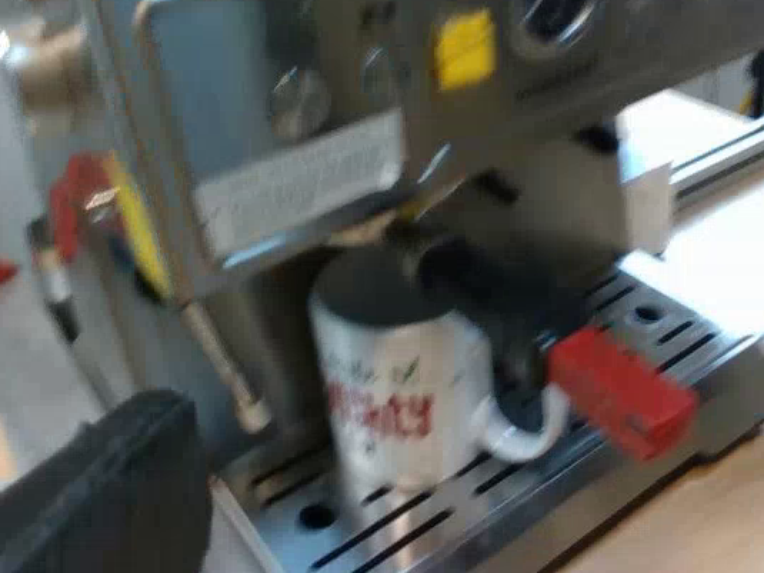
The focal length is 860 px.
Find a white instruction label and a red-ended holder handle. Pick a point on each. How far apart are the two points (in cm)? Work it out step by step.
White instruction label: pixel (254, 202), depth ≈ 26.3 cm
Red-ended holder handle: pixel (614, 387), depth ≈ 26.4 cm
Offset across the image ≈ 12.3 cm
Depth offset = 26.4 − 26.3 = 0.1 cm
Total distance = √(offset across the image² + depth offset²) = √(12.3² + 0.1²) = 12.3 cm
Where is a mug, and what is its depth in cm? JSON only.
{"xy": [404, 362], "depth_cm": 37.8}
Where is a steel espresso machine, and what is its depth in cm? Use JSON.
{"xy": [262, 95], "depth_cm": 25.0}
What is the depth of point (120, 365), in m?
0.411
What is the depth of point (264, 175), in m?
0.261
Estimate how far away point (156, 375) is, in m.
0.403
